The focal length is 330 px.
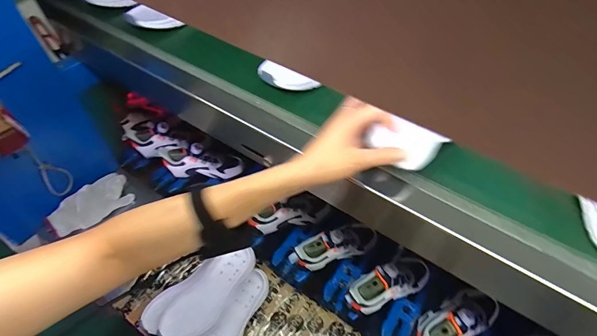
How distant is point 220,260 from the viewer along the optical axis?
0.671 meters

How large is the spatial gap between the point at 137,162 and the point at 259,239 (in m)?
0.435

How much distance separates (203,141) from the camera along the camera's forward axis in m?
0.920

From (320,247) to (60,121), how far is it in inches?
25.60

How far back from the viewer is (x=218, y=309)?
0.631 m

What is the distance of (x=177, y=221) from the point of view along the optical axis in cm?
36.0

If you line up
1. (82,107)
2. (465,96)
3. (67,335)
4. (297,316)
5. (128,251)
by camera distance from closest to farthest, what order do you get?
(128,251) < (465,96) < (297,316) < (82,107) < (67,335)

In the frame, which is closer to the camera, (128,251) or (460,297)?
(128,251)

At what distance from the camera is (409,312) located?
2.291 ft

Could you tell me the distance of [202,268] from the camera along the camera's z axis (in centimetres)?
67.9

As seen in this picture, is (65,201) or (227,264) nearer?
(227,264)

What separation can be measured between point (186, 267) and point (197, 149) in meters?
0.291

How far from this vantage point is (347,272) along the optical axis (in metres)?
0.752

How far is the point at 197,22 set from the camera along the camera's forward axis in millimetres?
637

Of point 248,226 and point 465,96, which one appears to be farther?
point 248,226

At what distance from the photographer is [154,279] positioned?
70.5cm

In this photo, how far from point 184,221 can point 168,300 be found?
1.223ft

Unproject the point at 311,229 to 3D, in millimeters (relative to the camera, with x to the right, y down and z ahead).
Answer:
(32, 151, 801)

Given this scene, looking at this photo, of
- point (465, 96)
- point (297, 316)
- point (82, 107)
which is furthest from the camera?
point (82, 107)

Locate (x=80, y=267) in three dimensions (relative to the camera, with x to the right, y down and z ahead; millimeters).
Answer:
(-213, 97, 320)

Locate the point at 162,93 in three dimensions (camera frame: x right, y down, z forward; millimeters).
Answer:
(-320, -175, 772)

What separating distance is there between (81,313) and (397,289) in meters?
1.033

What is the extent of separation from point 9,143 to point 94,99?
0.745 ft
